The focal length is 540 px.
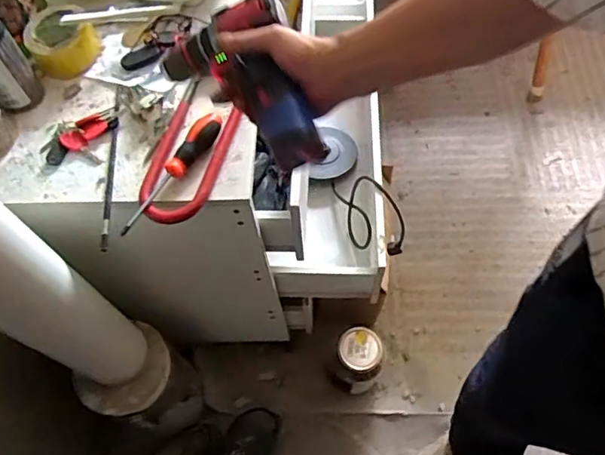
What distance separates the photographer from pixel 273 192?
2.810ft

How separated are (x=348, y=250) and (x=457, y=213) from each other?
1.667ft

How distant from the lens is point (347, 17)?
1.236 metres

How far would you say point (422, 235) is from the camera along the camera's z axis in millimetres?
1425

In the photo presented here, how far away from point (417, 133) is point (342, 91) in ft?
3.607

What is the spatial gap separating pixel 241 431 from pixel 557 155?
1144 millimetres

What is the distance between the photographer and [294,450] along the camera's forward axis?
1201 mm

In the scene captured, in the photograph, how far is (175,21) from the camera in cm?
83.0

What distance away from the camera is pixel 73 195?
2.267ft

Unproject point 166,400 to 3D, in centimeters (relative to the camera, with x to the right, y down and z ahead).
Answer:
(-25.8, 32.7, 103.4)

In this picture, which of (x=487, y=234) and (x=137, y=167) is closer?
(x=137, y=167)

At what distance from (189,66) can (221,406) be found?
0.864 meters

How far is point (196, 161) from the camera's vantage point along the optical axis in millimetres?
699

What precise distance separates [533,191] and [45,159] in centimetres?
127.8

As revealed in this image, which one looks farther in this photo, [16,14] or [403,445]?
[403,445]

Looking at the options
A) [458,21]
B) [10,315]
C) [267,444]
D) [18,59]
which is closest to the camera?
[458,21]

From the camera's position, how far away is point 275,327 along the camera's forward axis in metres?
1.152

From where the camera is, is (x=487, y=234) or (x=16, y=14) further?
(x=487, y=234)

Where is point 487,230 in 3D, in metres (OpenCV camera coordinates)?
(0.491, 0.008, 1.445)

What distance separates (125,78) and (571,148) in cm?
129.4

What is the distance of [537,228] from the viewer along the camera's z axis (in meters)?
1.458

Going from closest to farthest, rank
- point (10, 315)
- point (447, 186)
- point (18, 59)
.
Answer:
point (10, 315)
point (18, 59)
point (447, 186)

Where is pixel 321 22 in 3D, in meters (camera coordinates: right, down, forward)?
(0.042, -0.459, 1.213)
